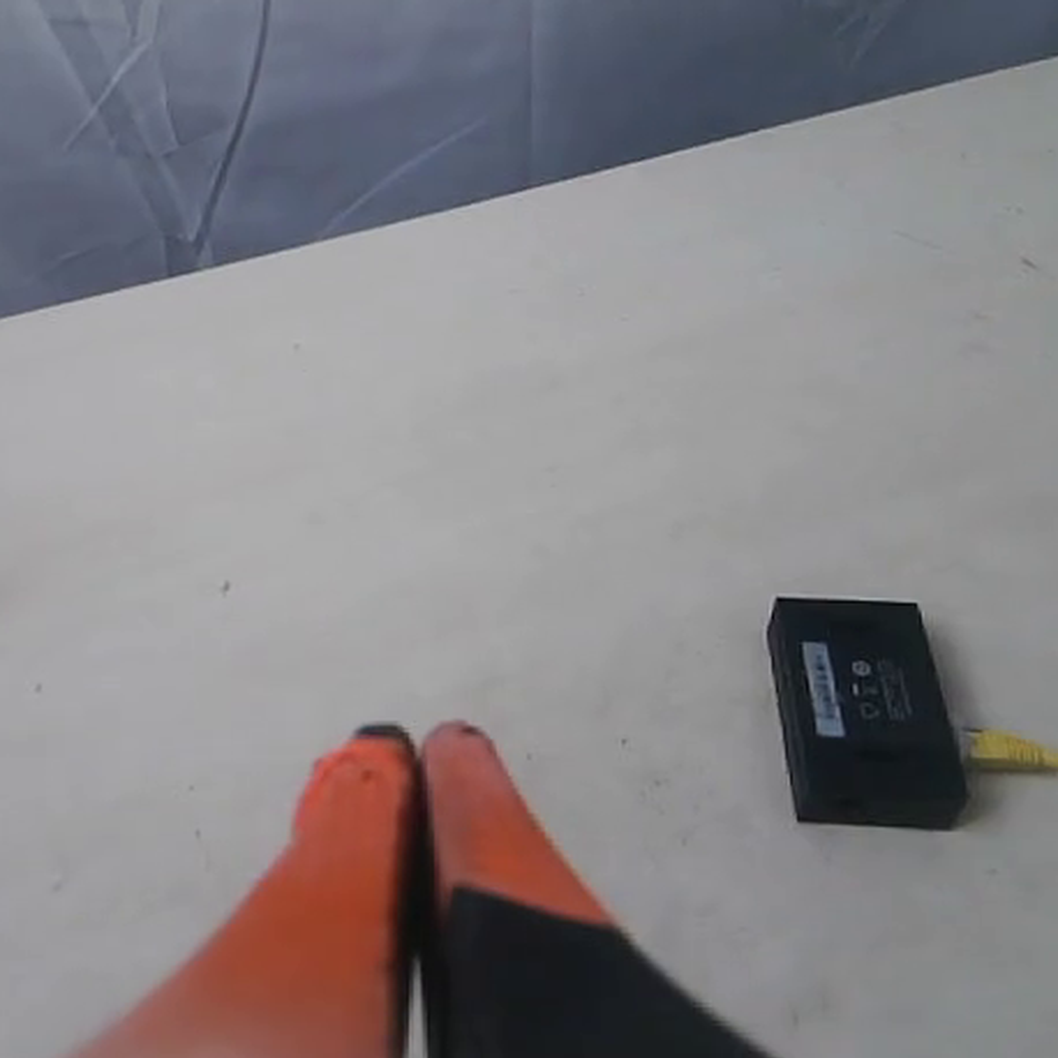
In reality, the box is 5.7 cm wide.
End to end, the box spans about 8.4 cm.
